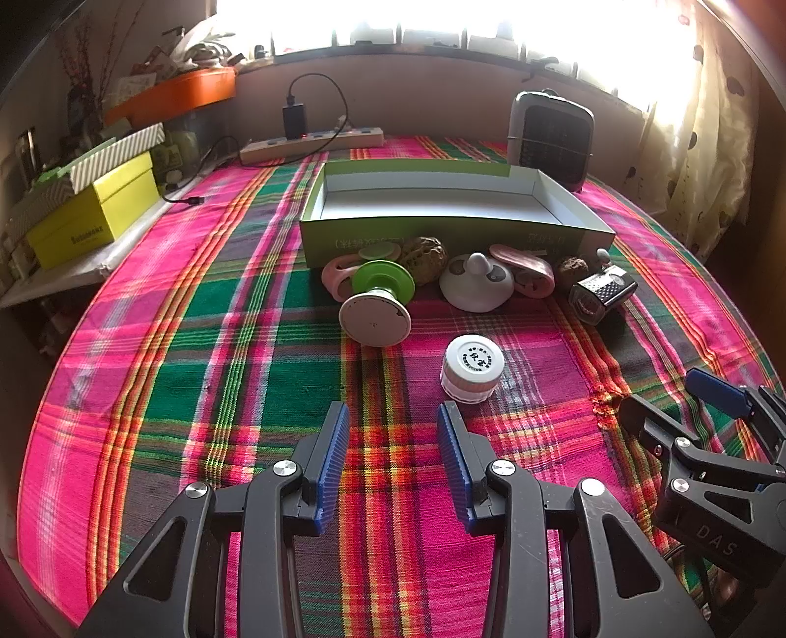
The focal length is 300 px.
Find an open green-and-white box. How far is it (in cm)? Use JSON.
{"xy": [442, 235], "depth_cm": 18.3}
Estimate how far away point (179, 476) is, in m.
0.10
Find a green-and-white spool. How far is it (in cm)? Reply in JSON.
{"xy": [376, 306], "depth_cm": 13.5}
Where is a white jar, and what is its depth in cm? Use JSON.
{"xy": [472, 368], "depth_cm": 12.4}
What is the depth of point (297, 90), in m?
0.47
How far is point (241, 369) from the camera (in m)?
0.14
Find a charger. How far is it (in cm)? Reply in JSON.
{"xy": [294, 122], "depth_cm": 41.2}
